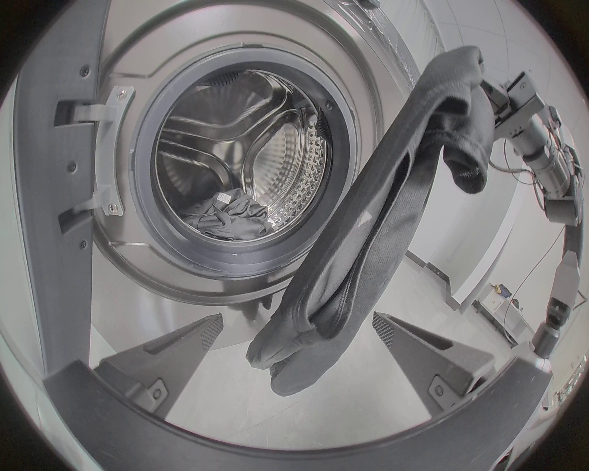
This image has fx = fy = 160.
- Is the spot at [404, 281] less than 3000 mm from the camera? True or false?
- true
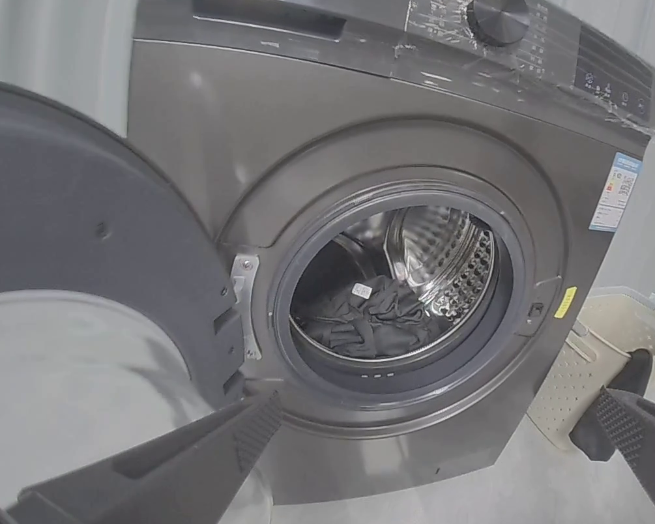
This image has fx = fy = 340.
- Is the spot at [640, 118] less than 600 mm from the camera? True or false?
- true
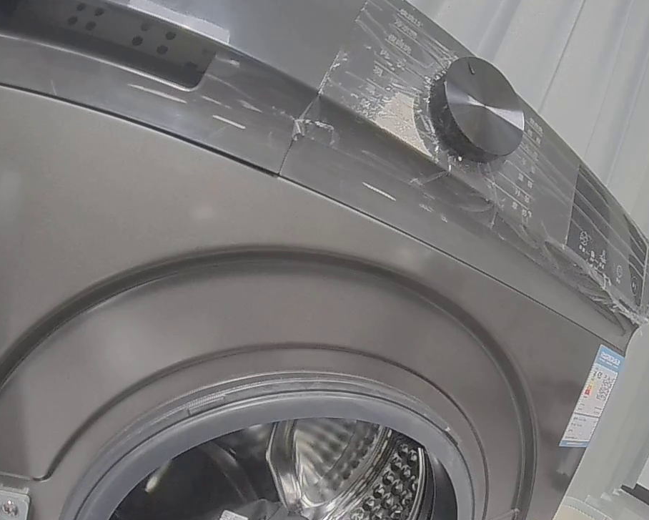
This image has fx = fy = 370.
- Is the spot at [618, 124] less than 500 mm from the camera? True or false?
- false
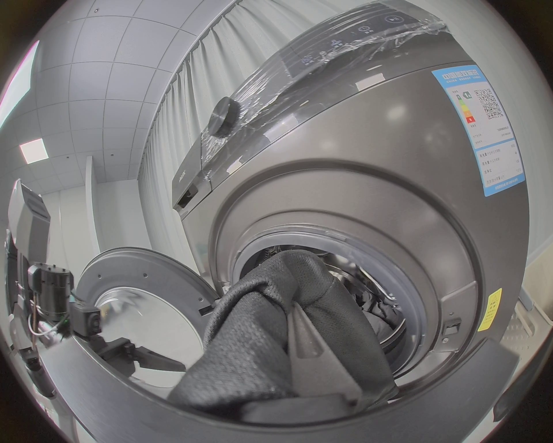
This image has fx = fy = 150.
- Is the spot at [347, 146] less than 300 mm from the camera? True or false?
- true
